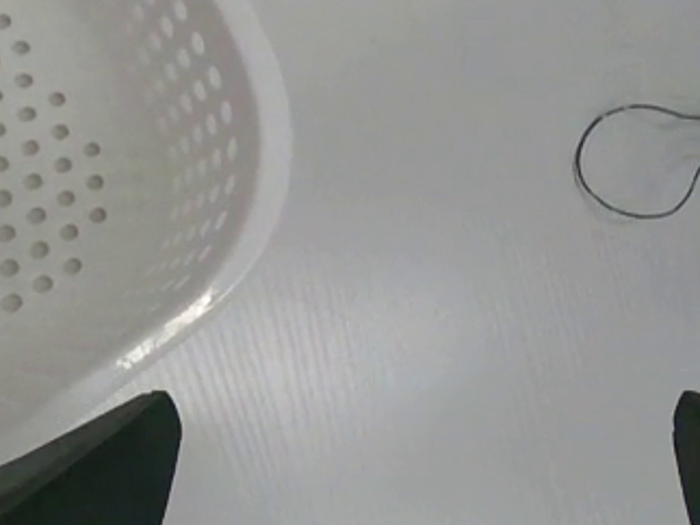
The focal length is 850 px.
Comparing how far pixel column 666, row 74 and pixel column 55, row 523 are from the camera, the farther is pixel column 666, row 74.
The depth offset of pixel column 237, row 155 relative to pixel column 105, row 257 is -4.8 cm.
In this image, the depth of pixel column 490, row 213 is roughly 38.5 cm.
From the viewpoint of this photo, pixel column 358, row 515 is 34.3 cm away.
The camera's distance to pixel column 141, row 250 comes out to 32.2 cm.
